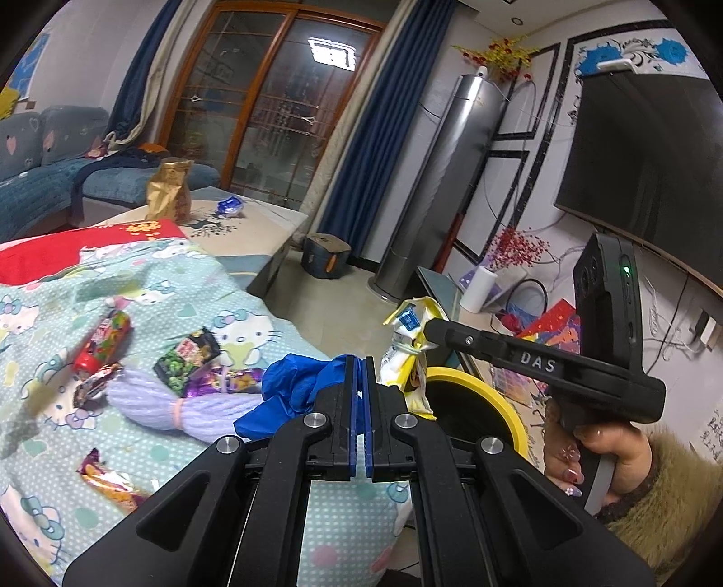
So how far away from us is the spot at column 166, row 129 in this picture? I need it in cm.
That's 177 centimeters.
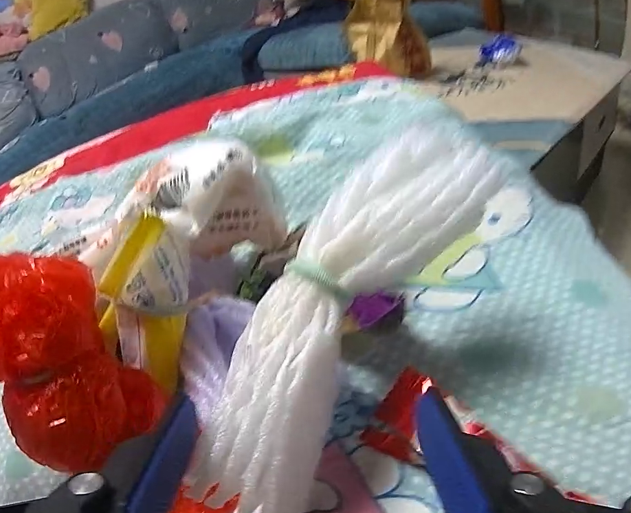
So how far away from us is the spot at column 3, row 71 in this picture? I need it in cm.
That's 179 centimeters.
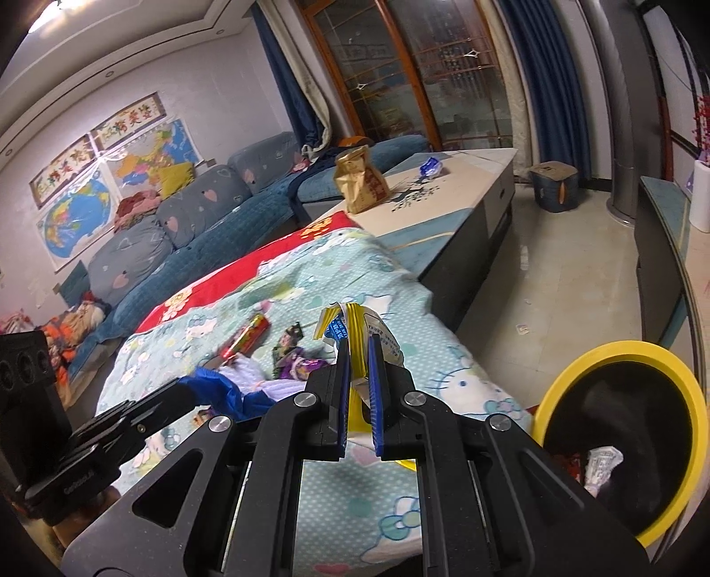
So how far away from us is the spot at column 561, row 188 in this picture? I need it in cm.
That's 118 centimeters.
